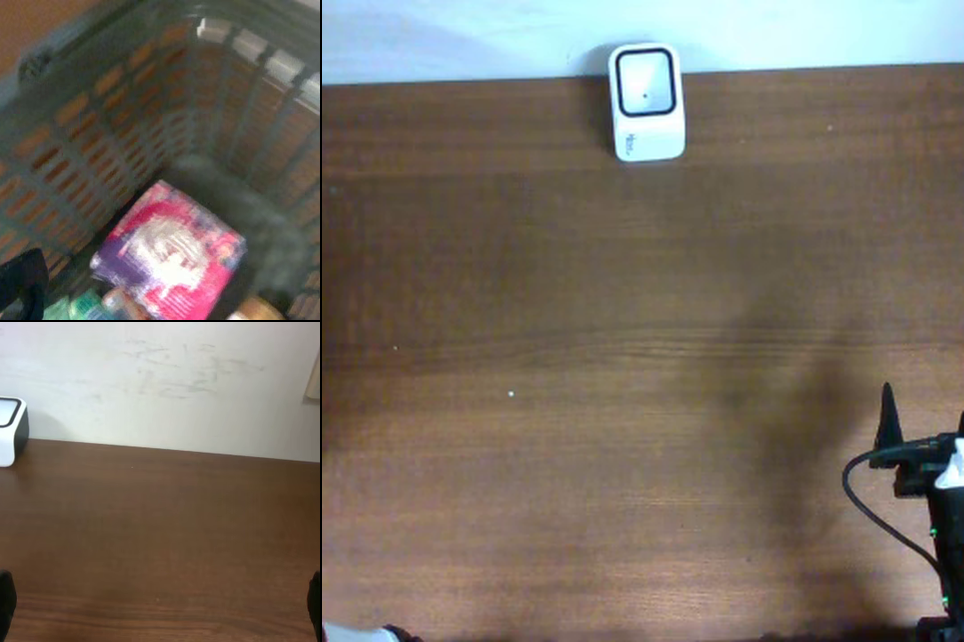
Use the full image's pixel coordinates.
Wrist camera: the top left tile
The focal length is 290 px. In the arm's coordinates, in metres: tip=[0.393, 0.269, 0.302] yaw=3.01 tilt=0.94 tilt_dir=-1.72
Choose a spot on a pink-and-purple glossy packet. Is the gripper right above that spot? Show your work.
Pink-and-purple glossy packet: at (173, 253)
Going straight down, the gripper lands at: (184, 295)
Offset right in the picture ~ -0.011 m
Offset up in the picture ~ 0.041 m
Picture right, in the arm's axes = (cos(yaw), sin(yaw)) = (cos(3.01), sin(3.01)) = (-0.991, 0.131)
Picture up, in the arm's axes = (-sin(yaw), cos(yaw)) = (-0.131, -0.991)
Move = offset right * picture right + offset up * picture up = -0.011 * (-0.991, 0.131) + 0.041 * (-0.131, -0.991) = (0.006, -0.042) m
Target = tip + move = (0.393, 0.269) + (0.006, -0.042) = (0.399, 0.227) m
Distance to move = sqrt(0.006**2 + (-0.042)**2) = 0.042 m
Lined up (within 0.02 m)? 0.042 >= 0.02, so no
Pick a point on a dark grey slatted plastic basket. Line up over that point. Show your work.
Dark grey slatted plastic basket: at (280, 98)
Going straight down, the gripper lands at: (184, 295)
Offset right in the picture ~ 0.081 m
Offset up in the picture ~ 0.154 m
Picture right, in the arm's axes = (cos(yaw), sin(yaw)) = (cos(3.01), sin(3.01)) = (-0.991, 0.131)
Picture up, in the arm's axes = (-sin(yaw), cos(yaw)) = (-0.131, -0.991)
Move = offset right * picture right + offset up * picture up = 0.081 * (-0.991, 0.131) + 0.154 * (-0.131, -0.991) = (-0.100, -0.142) m
Target = tip + move = (0.393, 0.269) + (-0.100, -0.142) = (0.293, 0.127) m
Distance to move = sqrt((-0.100)**2 + (-0.142)**2) = 0.174 m
Lined up to begin with (within 0.02 m)? 0.174 >= 0.02, so no
